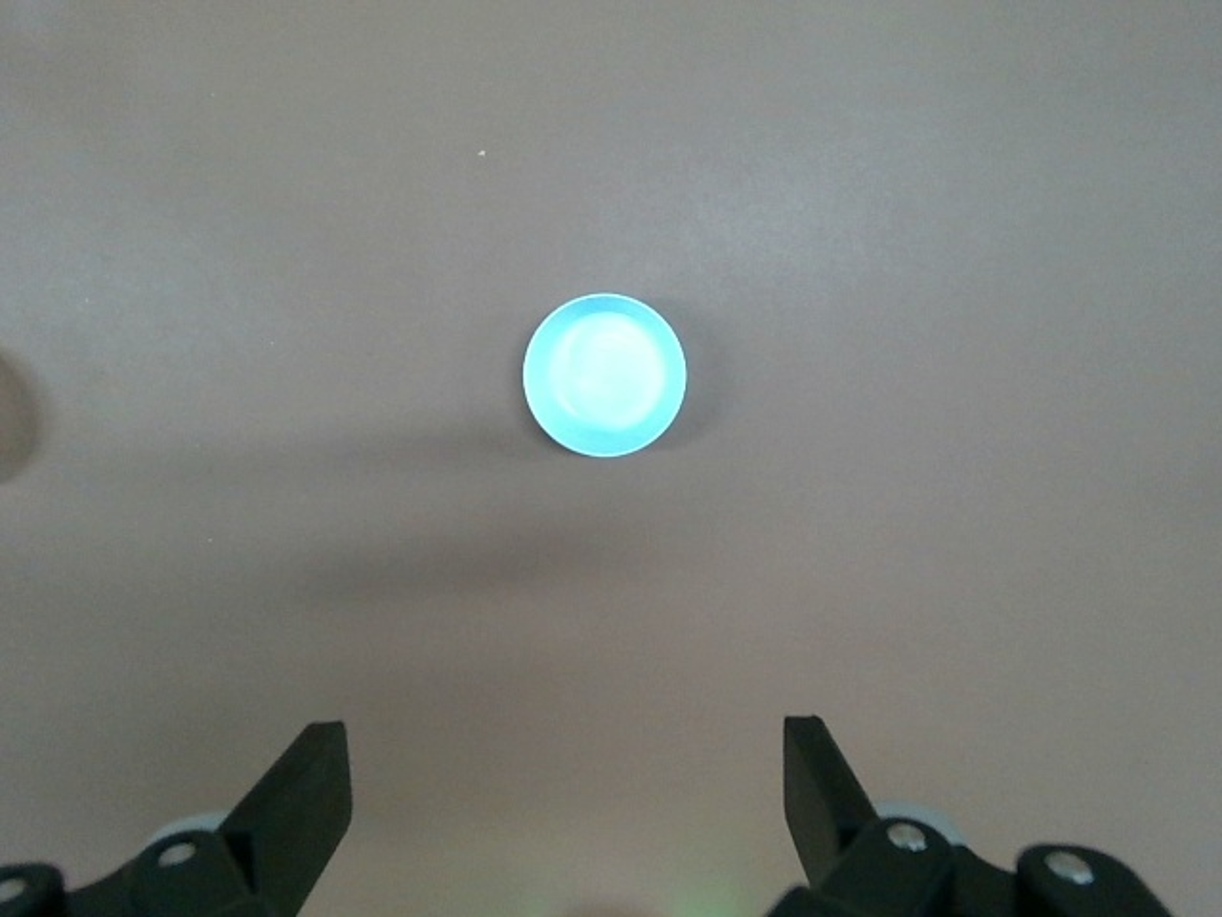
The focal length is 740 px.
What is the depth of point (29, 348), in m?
0.598
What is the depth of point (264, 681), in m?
0.651
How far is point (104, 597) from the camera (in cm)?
64.0
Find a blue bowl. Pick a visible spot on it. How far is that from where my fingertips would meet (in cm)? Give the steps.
Where the fingertips would meet: pixel (567, 730), depth ~ 16.4 cm
Blue bowl: pixel (604, 371), depth ~ 58.5 cm
Forward = object depth - fingertip depth = 58.5 - 16.4 = 42.1 cm
Right of the fingertips ~ 0.2 cm
Down from the fingertips ~ -13.1 cm
Total distance = sqrt(forward**2 + right**2 + down**2) = sqrt(42.1**2 + 0.2**2 + (-13.1)**2) = 44.1 cm
